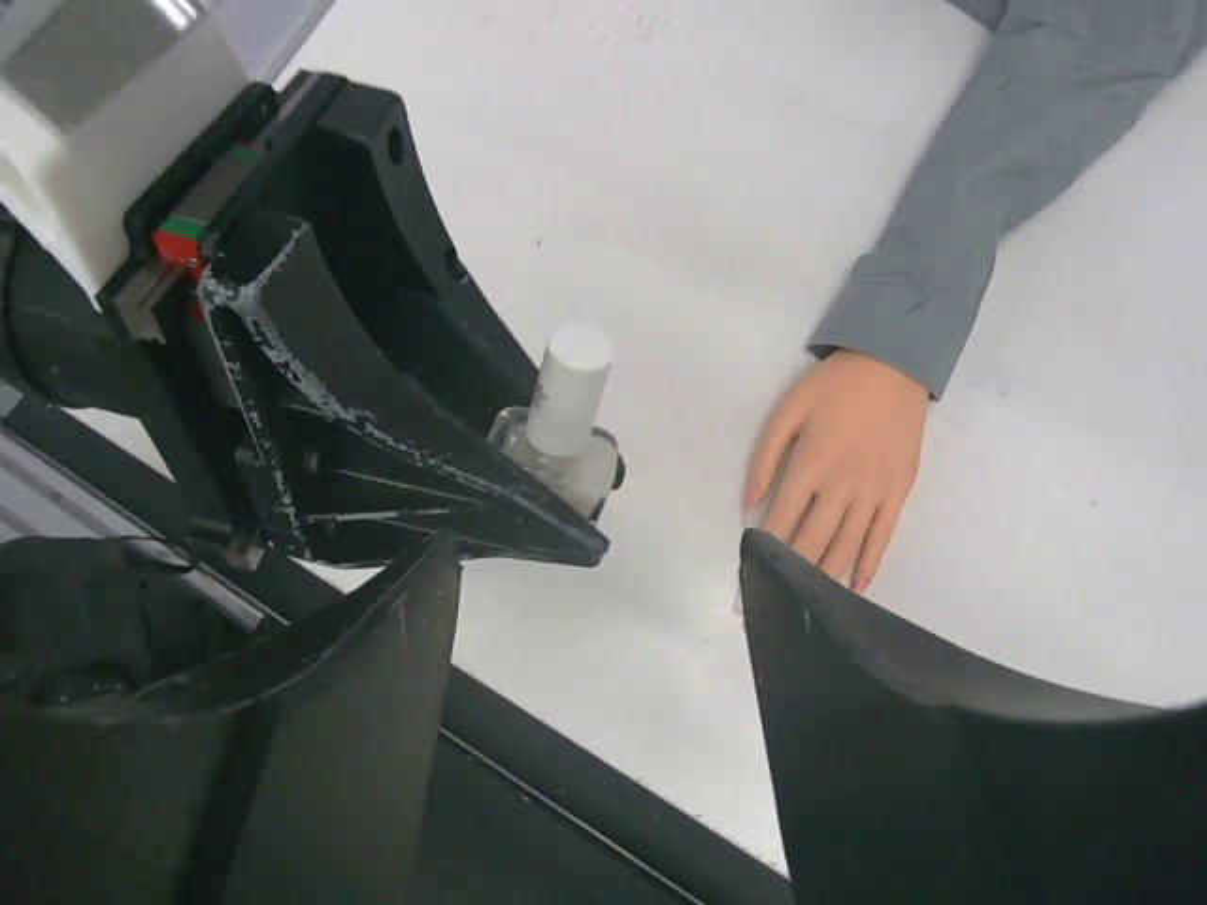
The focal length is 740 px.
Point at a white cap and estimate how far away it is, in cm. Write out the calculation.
Pixel: (576, 366)
Edges: (538, 382), (600, 399)
Apparent span = √((600 − 538)² + (399 − 382)²) = 64 px
Actual span ≈ 1.4 cm
Distance from the camera = focal length × actual span / apparent span = 740 × 1.4 / 64 = 16.2 cm
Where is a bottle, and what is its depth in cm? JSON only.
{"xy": [551, 438], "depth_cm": 17.7}
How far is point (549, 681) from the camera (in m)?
0.434
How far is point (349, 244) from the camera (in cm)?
16.5
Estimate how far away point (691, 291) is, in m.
0.486
